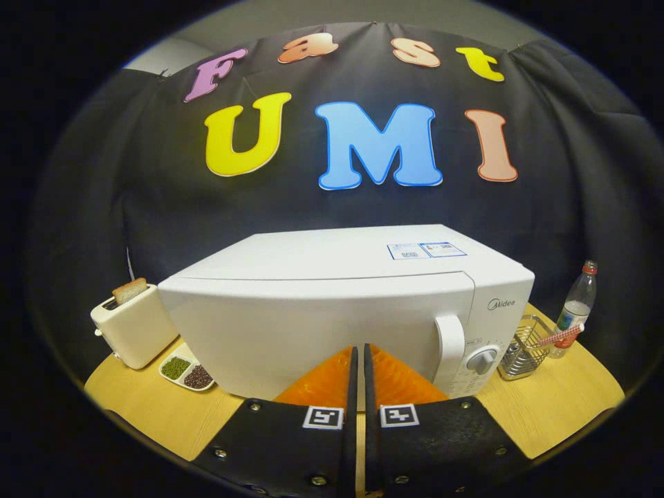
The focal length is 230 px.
- farther object (the white microwave located at (326, 318) | the square black-and-white marker tag located at (323, 418)): the white microwave
- the point at (350, 319) distance from viewpoint: 17 centimeters
- estimated depth of the point at (532, 274): 14 centimeters
- lens-to-point at (514, 171) distance: 51 centimeters
- more remote of the point at (473, 157) and the point at (221, 315): the point at (473, 157)
- distance camera to the point at (539, 288): 54 centimeters
- estimated depth of the point at (439, 287): 15 centimeters
